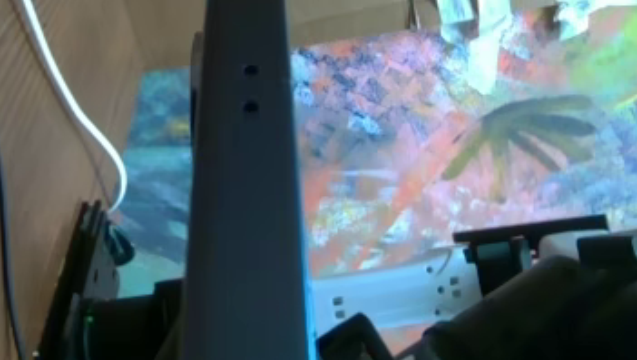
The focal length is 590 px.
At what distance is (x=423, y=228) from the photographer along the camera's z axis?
1280mm

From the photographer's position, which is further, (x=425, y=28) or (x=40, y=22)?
(x=425, y=28)

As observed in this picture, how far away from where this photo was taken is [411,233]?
4.223ft

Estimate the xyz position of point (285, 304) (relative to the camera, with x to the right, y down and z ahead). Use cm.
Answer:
(-0.4, 1.5, 7.3)

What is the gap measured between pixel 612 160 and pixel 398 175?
1.395 feet

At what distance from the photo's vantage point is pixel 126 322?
469mm

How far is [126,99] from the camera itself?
79.2 centimetres

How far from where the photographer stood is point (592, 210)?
51.55 inches

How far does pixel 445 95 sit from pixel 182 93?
467mm

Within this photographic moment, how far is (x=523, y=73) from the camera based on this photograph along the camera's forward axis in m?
1.07

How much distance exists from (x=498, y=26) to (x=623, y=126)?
0.36 metres

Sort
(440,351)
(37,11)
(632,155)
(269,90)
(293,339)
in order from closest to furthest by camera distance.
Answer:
(293,339), (269,90), (440,351), (37,11), (632,155)

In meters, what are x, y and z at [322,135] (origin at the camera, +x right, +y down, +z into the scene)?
(0.004, -0.083, 1.096)

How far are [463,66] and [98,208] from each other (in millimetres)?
699

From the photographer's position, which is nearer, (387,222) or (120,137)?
(120,137)

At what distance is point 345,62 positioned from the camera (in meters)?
1.01

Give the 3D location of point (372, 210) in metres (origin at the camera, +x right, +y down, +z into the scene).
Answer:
(0.106, 0.059, 1.229)

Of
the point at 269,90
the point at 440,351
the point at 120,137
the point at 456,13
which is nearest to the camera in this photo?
the point at 269,90

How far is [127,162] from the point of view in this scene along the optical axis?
1070 mm

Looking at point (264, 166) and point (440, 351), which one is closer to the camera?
point (264, 166)

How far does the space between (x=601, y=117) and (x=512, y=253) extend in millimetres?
752

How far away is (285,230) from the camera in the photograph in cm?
7.9

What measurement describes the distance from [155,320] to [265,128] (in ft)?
1.37
